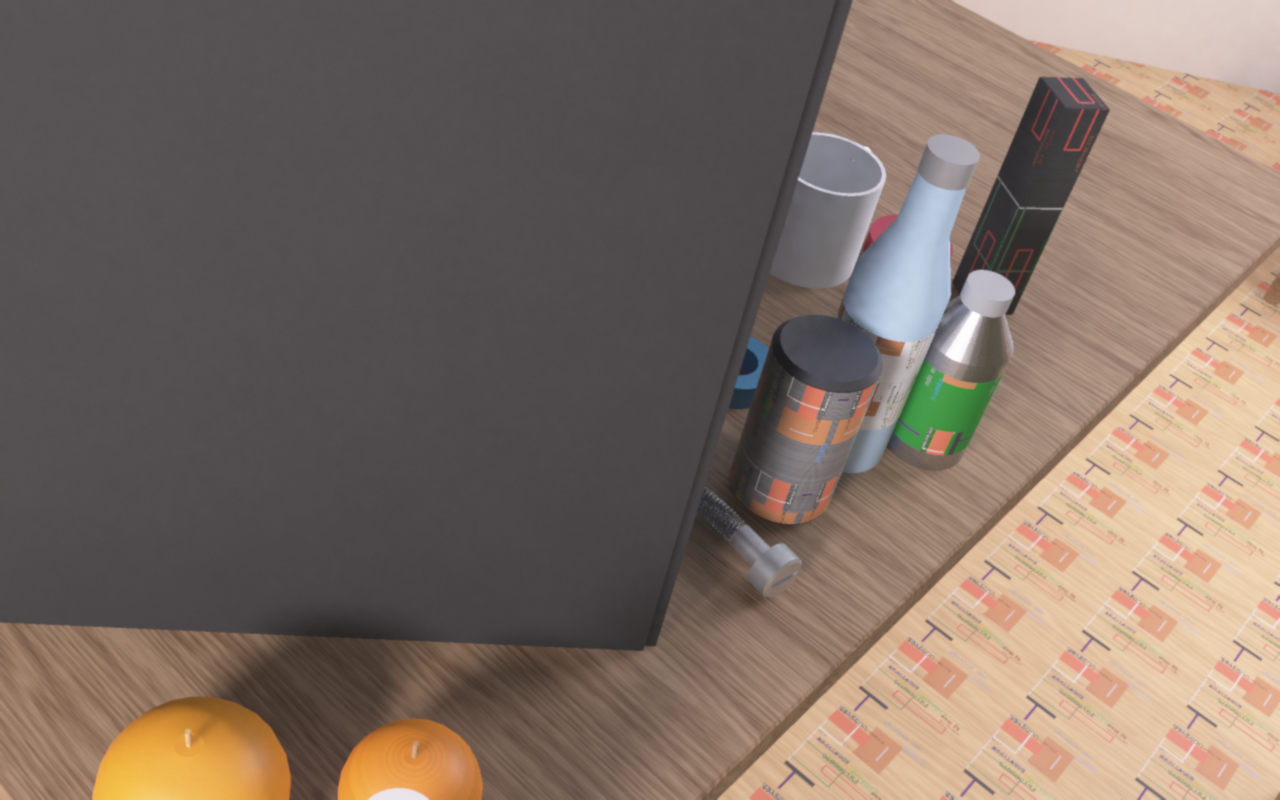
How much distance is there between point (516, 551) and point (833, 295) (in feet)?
1.40

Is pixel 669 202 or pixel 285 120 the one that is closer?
pixel 285 120

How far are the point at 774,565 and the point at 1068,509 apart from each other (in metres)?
1.26

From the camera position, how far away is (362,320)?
1.838ft

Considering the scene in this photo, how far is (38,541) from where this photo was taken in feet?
2.10

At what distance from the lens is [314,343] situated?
56.7 centimetres

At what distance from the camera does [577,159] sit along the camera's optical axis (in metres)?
0.51

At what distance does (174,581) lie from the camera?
2.193 feet

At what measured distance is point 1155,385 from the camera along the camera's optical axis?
2153mm

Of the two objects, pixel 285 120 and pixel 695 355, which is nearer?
pixel 285 120

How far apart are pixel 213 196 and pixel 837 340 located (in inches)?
15.12

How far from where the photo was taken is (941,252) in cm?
76.8

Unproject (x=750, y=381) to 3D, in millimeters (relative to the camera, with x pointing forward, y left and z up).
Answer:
(891, -74, 12)

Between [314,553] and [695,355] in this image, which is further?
[314,553]

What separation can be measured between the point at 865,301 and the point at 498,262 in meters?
0.31

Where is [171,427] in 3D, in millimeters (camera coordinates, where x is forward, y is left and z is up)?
(595, 210, -12)

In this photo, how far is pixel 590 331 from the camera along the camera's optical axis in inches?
22.58
